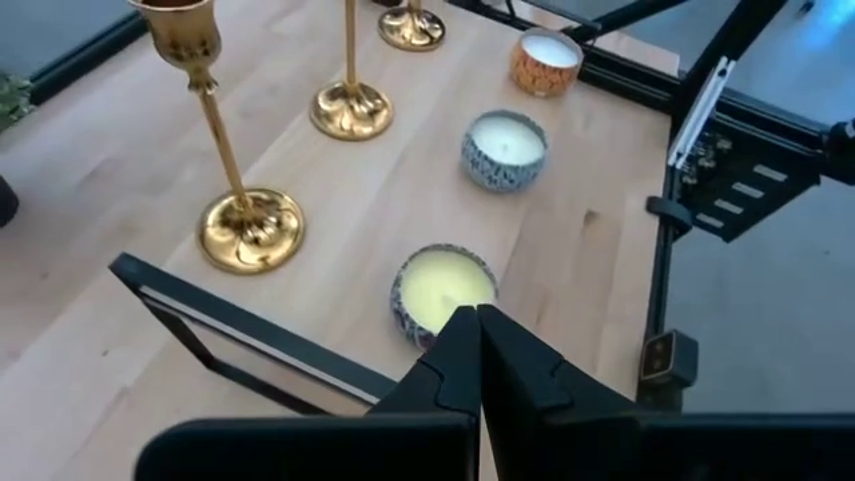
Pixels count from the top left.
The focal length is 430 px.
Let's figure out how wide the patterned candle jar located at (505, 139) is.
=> Close to 60 mm.
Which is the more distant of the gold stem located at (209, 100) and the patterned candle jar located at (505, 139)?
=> The patterned candle jar is deeper.
